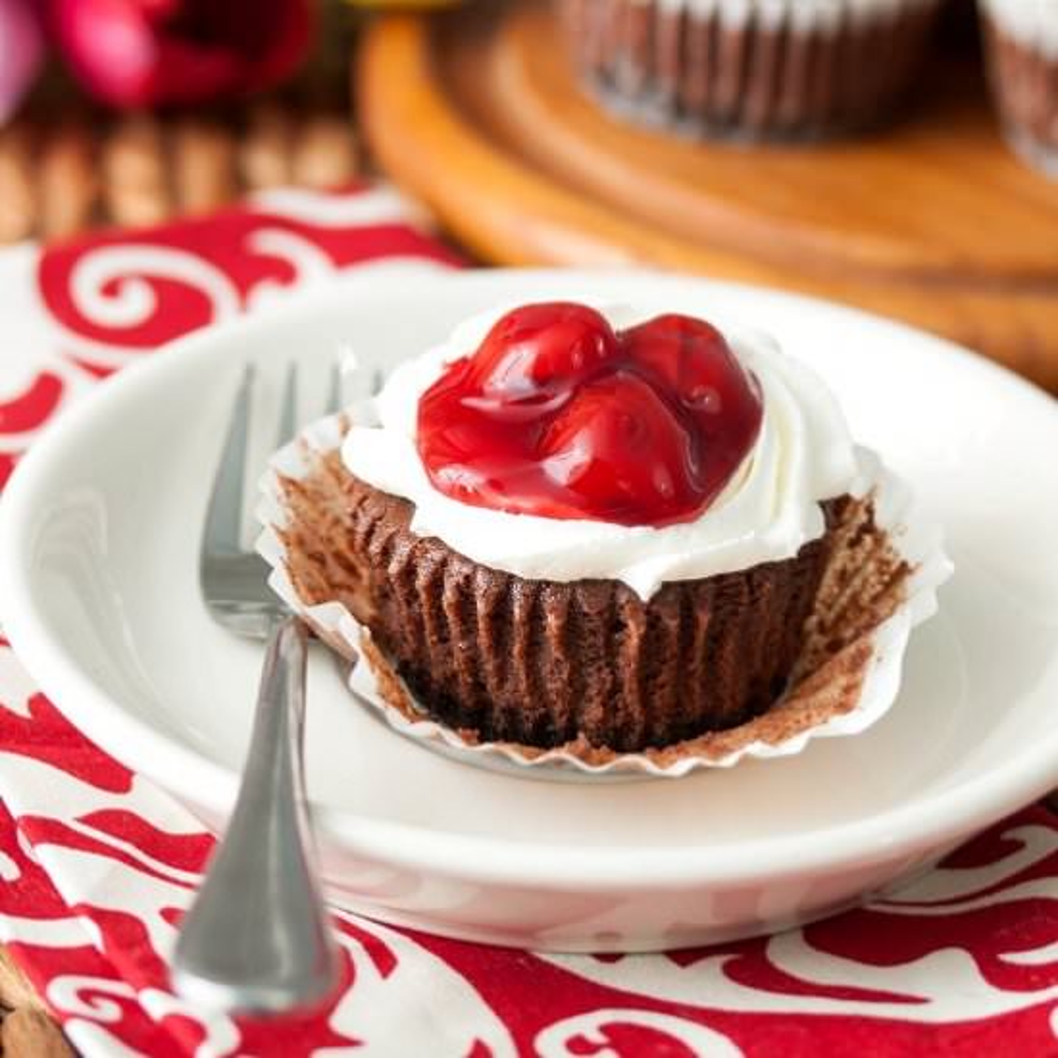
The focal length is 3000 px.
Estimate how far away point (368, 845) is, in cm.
38.4
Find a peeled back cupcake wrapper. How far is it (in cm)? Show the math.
Pixel: (766, 733)
Endpoints: (276, 589), (899, 670)
Size in the image = sqrt((899 - 276)^2 + (670 - 589)^2) = 628 px
True size: about 9.1 cm
Distance from the camera = focal length * true size / size in the image = 3000 * 9.1 / 628 = 43.5 cm
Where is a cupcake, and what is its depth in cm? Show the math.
Pixel: (595, 533)
Endpoints: (277, 522), (912, 562)
Size in the image = sqrt((912 - 277)^2 + (562 - 522)^2) = 636 px
True size: about 9.1 cm
Distance from the camera = focal length * true size / size in the image = 3000 * 9.1 / 636 = 42.9 cm
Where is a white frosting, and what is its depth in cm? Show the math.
Pixel: (608, 549)
Endpoints: (343, 460), (862, 483)
Size in the image = sqrt((862 - 343)^2 + (483 - 460)^2) = 520 px
True size: about 7.4 cm
Distance from the camera = focal length * true size / size in the image = 3000 * 7.4 / 520 = 42.7 cm
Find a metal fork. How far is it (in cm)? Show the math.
Pixel: (266, 822)
Endpoints: (249, 366), (260, 1007)
Size in the image = sqrt((260 - 249)^2 + (1007 - 366)^2) = 641 px
True size: about 8.0 cm
Distance from the camera = focal length * true size / size in the image = 3000 * 8.0 / 641 = 37.4 cm
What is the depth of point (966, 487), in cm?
48.4
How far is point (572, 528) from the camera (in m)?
0.42
